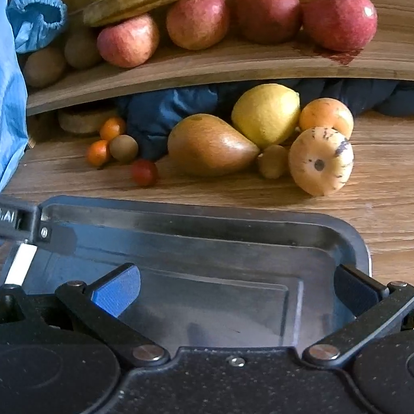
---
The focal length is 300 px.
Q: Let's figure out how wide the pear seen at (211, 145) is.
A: 2.4 in.
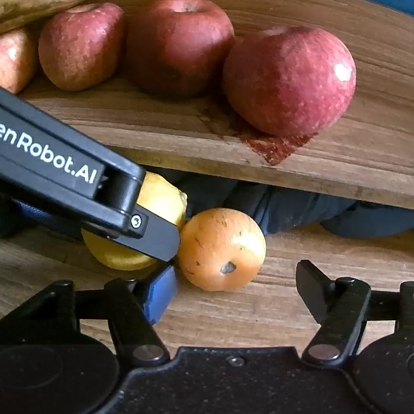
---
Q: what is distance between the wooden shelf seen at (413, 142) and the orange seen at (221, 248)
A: 5.4 in.
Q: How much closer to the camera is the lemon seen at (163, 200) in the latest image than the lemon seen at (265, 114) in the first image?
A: 3.4 in.
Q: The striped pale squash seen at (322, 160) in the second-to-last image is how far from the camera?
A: 8.1 in.
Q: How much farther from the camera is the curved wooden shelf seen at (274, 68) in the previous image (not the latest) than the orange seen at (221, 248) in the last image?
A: 3.8 in.
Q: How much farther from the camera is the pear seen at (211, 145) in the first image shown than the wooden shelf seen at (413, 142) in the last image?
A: 2.2 in.
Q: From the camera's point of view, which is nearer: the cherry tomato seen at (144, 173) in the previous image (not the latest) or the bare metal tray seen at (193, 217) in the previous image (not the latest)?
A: The bare metal tray.
